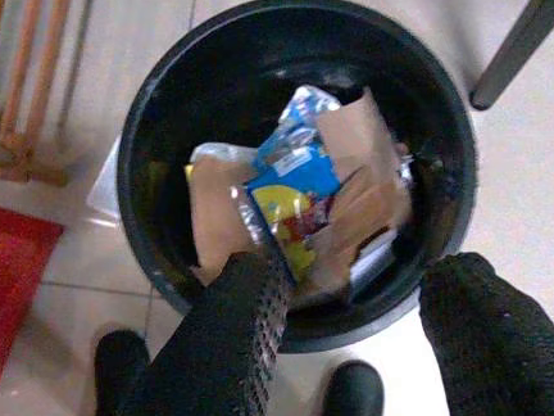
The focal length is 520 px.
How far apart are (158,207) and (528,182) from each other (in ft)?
1.385

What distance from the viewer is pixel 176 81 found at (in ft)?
1.414

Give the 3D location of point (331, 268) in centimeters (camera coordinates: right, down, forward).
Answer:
(5.0, 5.6, 47.1)

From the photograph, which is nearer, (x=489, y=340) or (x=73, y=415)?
(x=489, y=340)

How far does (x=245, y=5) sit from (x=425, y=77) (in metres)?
0.148

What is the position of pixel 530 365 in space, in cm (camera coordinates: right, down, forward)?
(3.2, 2.0, 6.3)

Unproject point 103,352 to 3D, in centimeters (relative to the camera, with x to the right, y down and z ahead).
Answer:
(-20.0, 16.7, 61.3)

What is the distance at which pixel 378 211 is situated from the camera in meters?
0.462

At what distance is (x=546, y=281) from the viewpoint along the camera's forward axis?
0.577 metres

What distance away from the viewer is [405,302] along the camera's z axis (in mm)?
364

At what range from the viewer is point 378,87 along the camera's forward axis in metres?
0.466

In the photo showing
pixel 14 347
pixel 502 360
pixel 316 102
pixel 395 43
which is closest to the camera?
pixel 502 360

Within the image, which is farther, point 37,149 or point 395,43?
point 37,149

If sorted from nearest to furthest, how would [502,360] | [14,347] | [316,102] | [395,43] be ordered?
[502,360]
[395,43]
[316,102]
[14,347]

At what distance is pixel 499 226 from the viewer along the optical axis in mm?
591

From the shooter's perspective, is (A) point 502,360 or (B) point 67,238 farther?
(B) point 67,238

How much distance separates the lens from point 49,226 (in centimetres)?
64.9

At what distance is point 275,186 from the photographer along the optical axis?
47.3cm

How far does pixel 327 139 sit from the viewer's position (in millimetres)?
463

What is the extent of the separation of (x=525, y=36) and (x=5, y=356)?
2.156ft

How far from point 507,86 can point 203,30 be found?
0.386m

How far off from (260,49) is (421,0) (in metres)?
0.278

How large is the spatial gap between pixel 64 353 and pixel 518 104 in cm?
61.7
